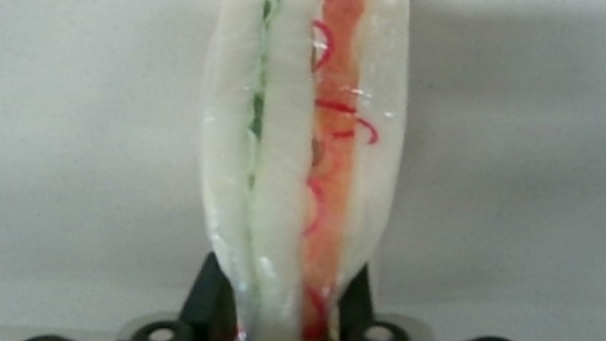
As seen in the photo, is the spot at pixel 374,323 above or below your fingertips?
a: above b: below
b
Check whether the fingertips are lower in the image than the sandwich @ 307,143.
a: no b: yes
b
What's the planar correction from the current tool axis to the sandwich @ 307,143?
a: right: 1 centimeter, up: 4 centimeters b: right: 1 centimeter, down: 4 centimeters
a
